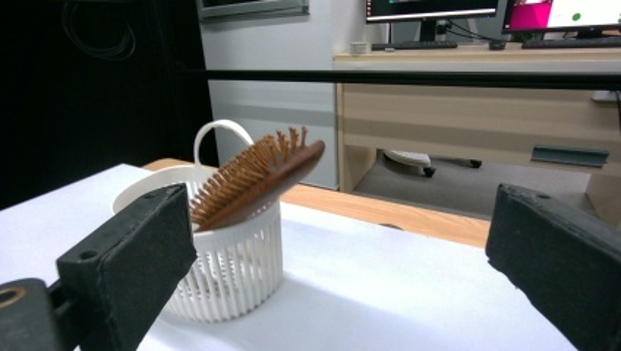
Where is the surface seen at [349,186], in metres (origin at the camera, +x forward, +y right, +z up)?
(1.729, 0.214, -0.061)

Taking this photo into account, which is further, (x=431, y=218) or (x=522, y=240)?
(x=431, y=218)

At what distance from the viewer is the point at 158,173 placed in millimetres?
344

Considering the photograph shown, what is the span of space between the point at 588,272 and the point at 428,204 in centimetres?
164.4

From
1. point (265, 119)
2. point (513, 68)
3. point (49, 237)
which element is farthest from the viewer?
point (265, 119)

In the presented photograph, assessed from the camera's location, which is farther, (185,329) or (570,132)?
(570,132)

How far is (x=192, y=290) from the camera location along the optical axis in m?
0.259

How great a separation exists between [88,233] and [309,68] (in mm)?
1184

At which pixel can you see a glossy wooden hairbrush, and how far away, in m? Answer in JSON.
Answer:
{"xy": [257, 179], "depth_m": 0.213}

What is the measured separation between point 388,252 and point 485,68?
3.342 feet

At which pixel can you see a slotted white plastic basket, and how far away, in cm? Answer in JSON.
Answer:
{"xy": [227, 278], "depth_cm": 26.1}

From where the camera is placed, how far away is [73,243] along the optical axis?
40.7 centimetres

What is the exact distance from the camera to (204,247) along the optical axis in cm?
24.1

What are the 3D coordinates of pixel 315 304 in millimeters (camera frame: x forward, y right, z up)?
(296, 5, -121)

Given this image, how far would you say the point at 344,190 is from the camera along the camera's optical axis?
5.502 feet

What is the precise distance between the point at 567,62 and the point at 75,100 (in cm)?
178.3

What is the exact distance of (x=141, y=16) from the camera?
1386 mm

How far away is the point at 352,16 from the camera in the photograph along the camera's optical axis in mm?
1489

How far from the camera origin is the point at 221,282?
10.27 inches
